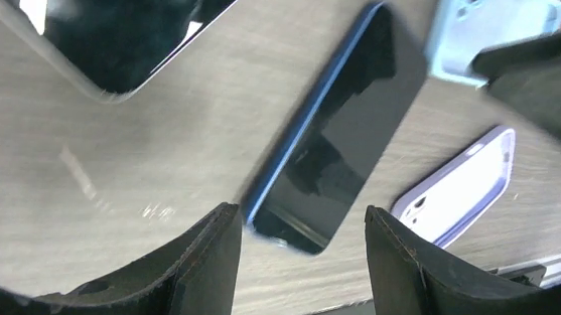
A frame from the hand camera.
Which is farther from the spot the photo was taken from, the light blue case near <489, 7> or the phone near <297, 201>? the light blue case
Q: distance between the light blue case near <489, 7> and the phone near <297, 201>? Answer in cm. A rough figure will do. approx. 20 cm
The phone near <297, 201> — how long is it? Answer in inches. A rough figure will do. approx. 6 in
